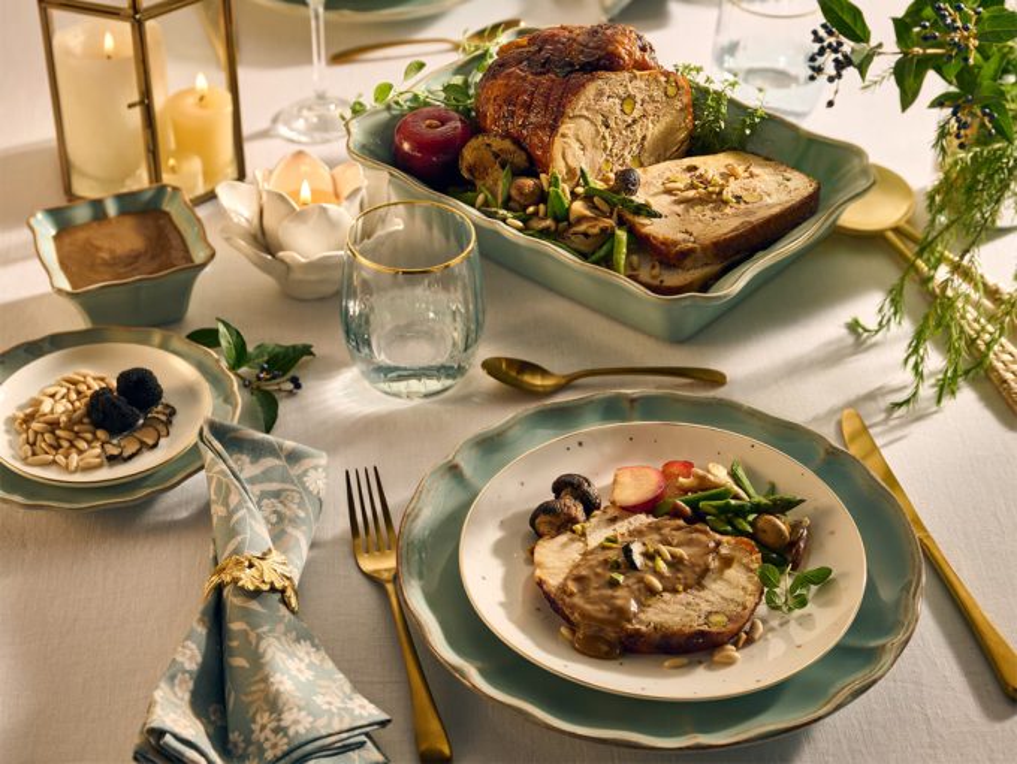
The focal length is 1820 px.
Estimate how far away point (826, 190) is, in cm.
127.3
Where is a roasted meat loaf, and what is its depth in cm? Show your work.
Pixel: (636, 600)
Edge pixels: (534, 576), (762, 591)
Size in the image = √((762 - 534)² + (591 - 576)²) = 228 px
Physical size ≈ 11.8 cm
Distance = focal length × physical size / size in the image = 1820 × 11.8 / 228 = 94.2 cm
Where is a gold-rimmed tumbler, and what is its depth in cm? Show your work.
Pixel: (412, 296)
Edge pixels: (412, 201), (413, 396)
Size in the image = √((413 - 412)² + (396 - 201)²) = 195 px
Physical size ≈ 12.2 cm
Distance = focal length × physical size / size in the image = 1820 × 12.2 / 195 = 113.9 cm
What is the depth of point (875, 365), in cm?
117.8
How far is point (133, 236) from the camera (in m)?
1.201
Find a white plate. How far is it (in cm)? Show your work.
Pixel: (645, 673)
Edge pixels: (462, 538), (863, 586)
Size in the image = √((863 - 462)² + (586 - 538)²) = 404 px
Physical size ≈ 21.7 cm
Distance = focal length × physical size / size in the image = 1820 × 21.7 / 404 = 97.8 cm
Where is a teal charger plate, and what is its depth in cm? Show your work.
Pixel: (651, 715)
Edge pixels: (400, 562), (916, 607)
Size in the image = √((916 - 400)² + (607 - 562)²) = 518 px
Physical size ≈ 27.4 cm
Distance = focal length × physical size / size in the image = 1820 × 27.4 / 518 = 96.3 cm
